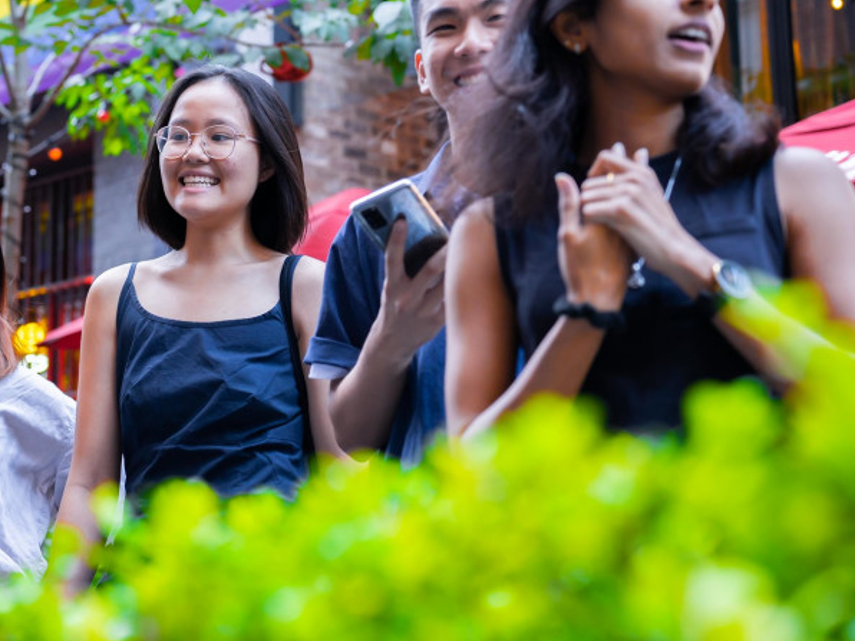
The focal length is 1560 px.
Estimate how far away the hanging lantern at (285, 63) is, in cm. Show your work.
Edges: (264, 62), (313, 62)
Real size ≈ 25.7 cm
Size in pixels = 313 − 264 = 49 px
Distance = focal length × real size / size in pixels = 1560 × 25.7 / 49 = 818.2 cm
